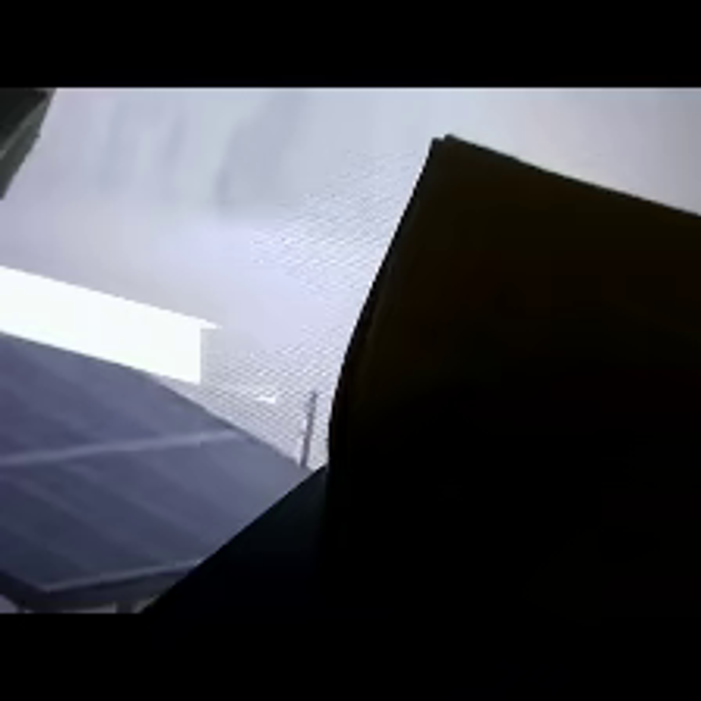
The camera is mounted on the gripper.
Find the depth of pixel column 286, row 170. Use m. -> 0.251 meters
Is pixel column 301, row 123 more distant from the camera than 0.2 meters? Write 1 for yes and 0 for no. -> 1
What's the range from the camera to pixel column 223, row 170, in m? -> 0.253 meters
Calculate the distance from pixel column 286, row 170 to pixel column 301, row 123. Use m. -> 0.016 meters
